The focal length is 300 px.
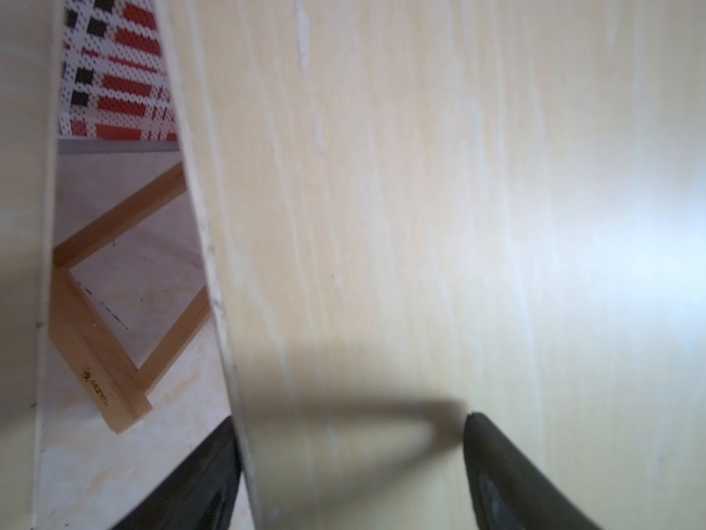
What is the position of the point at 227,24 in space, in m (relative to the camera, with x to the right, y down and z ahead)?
(-0.027, -0.049, 0.065)

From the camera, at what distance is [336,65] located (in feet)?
0.229

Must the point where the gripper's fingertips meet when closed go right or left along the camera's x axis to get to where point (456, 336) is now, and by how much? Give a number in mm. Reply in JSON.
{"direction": "right", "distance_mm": 30}

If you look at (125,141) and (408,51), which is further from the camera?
(125,141)

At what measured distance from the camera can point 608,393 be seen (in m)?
0.102

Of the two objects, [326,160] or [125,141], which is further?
[125,141]

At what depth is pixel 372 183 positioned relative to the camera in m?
0.076

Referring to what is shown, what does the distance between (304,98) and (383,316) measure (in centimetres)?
5.5

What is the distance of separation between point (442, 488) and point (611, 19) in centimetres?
13.7

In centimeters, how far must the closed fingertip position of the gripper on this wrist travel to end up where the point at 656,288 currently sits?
10.9

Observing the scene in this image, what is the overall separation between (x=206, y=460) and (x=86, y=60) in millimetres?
541

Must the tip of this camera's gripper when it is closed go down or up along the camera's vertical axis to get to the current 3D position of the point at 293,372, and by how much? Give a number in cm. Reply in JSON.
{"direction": "up", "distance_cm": 2.2}

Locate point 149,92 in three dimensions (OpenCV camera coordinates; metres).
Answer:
(-0.332, -0.264, 0.484)

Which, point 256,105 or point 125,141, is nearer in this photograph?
point 256,105

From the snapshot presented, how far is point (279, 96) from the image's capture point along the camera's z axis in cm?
6.9

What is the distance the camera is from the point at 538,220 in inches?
3.39

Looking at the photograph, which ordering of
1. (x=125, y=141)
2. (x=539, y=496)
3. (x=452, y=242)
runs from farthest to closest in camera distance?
(x=125, y=141)
(x=452, y=242)
(x=539, y=496)

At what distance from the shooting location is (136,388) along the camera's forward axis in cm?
27.4

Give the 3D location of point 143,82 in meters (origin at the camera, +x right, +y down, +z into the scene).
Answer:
(-0.329, -0.269, 0.466)

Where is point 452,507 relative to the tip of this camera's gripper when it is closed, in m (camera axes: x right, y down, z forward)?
(0.032, 0.025, 0.003)

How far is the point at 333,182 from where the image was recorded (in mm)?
75

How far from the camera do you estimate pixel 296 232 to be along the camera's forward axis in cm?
7.5

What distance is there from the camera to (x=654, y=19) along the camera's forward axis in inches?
3.20

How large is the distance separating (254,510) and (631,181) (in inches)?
5.67

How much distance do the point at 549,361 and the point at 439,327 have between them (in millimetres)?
41

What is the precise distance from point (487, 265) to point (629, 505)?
11.2 centimetres

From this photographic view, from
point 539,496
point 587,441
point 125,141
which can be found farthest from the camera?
point 125,141
